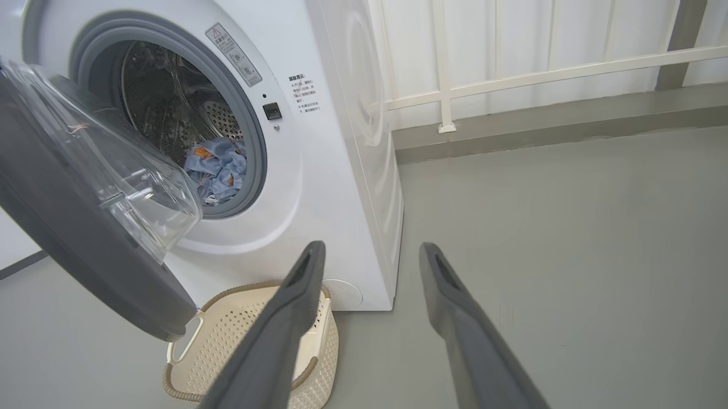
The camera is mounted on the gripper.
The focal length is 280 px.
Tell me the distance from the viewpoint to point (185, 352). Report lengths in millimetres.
Roughly 481 millimetres from the viewpoint.

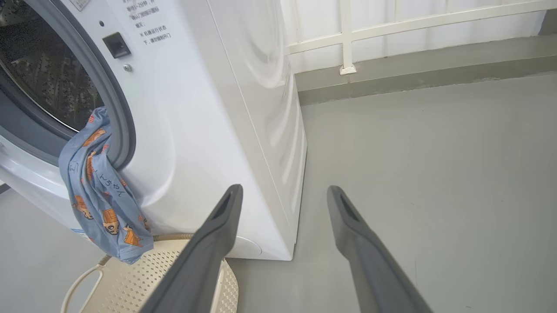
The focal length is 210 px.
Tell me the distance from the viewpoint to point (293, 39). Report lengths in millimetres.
Roughly 874 millimetres from the viewpoint.

